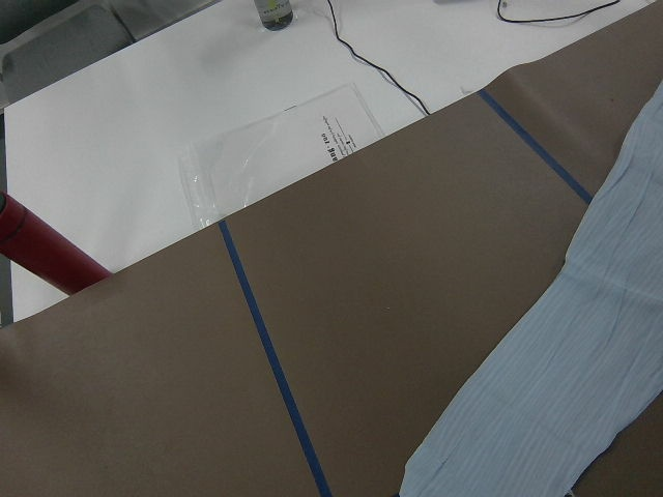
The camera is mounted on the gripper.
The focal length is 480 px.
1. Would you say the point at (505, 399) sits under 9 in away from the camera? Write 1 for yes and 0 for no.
0
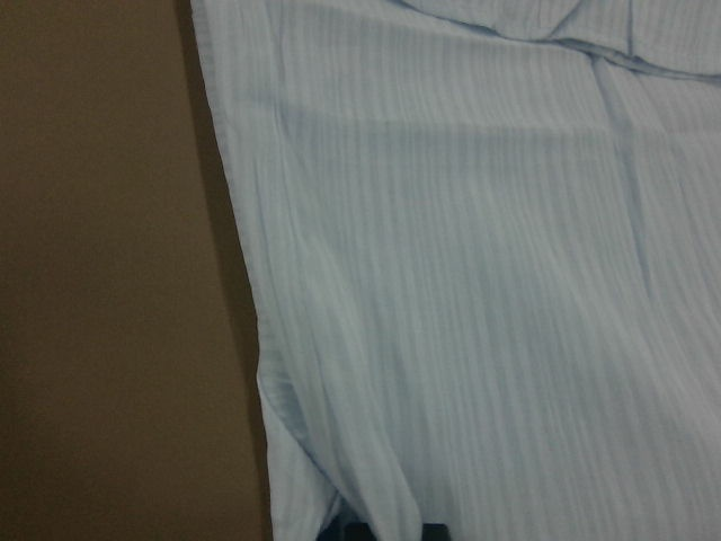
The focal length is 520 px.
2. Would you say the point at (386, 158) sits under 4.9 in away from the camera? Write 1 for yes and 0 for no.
0
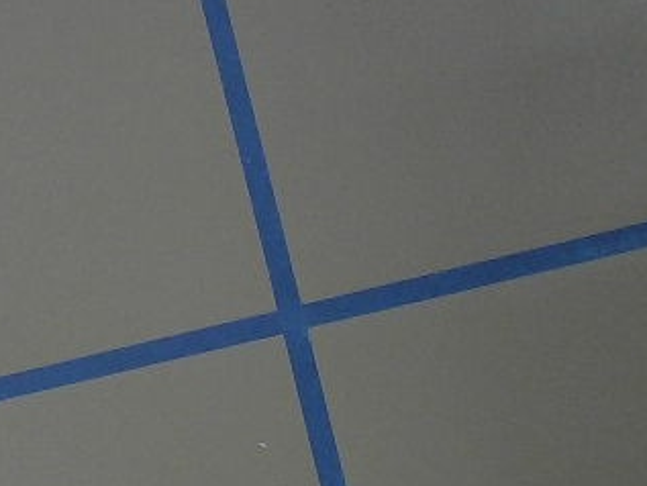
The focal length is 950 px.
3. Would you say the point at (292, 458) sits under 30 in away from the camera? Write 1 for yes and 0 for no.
1
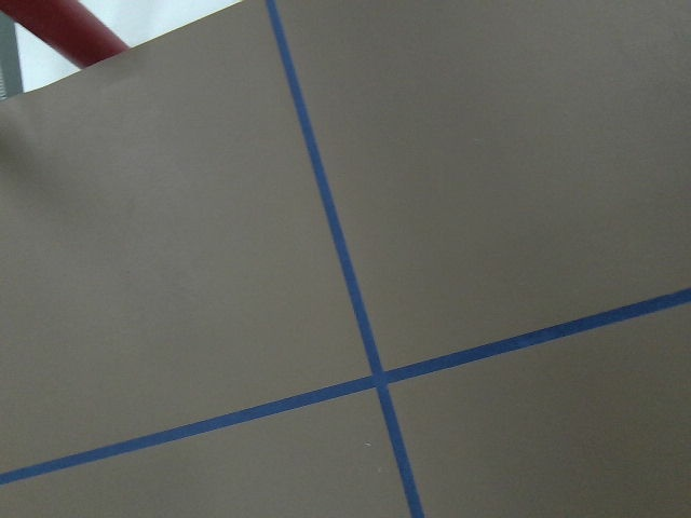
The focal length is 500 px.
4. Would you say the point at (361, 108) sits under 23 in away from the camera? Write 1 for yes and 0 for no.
1
